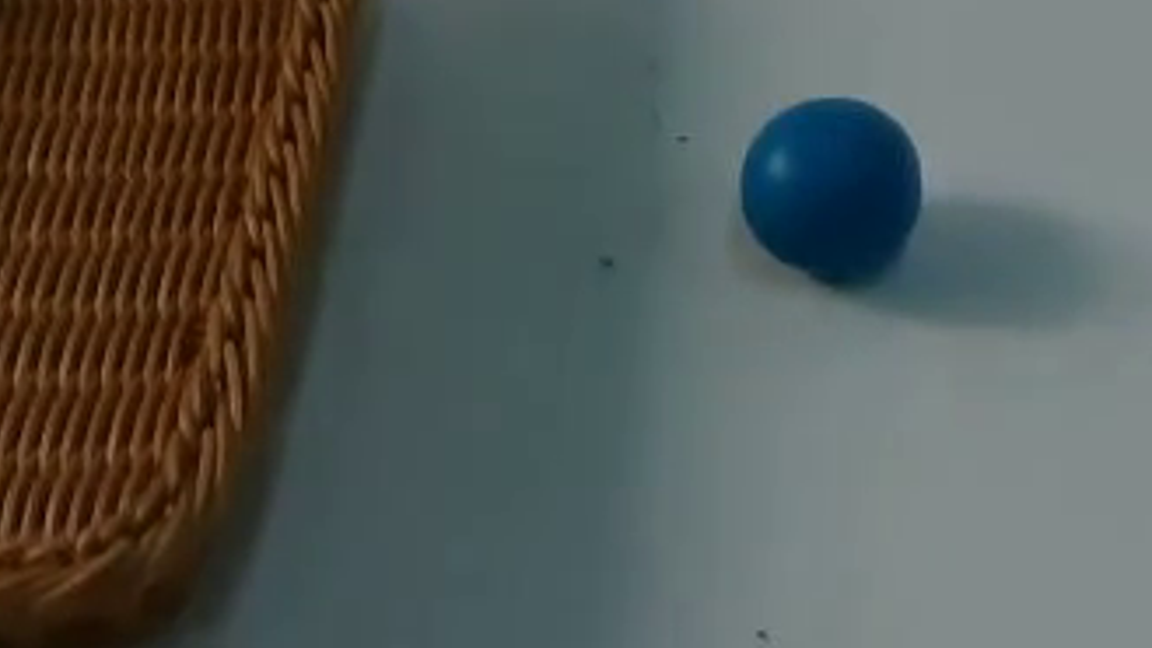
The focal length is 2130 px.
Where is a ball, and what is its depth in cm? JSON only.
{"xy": [831, 187], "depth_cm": 49.6}
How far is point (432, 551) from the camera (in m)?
0.48
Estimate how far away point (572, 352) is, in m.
0.52
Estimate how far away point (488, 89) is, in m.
0.58
